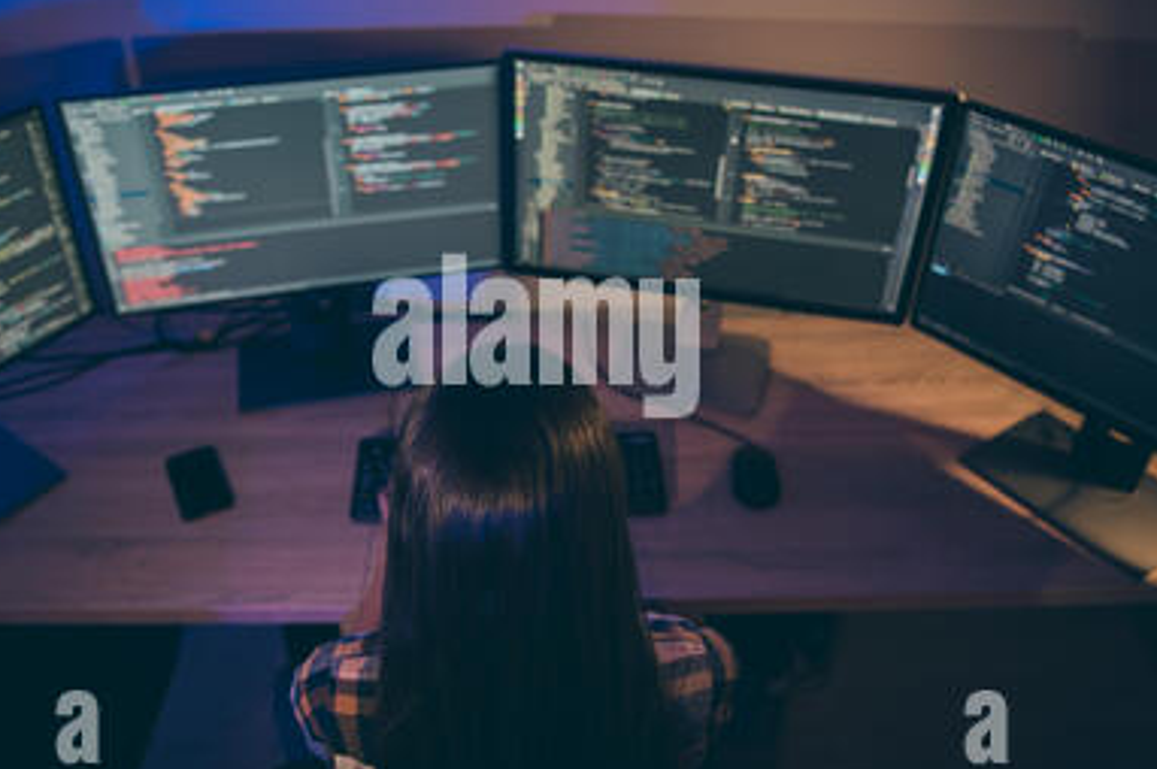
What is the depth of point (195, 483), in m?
1.555
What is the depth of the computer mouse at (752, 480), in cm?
156.0
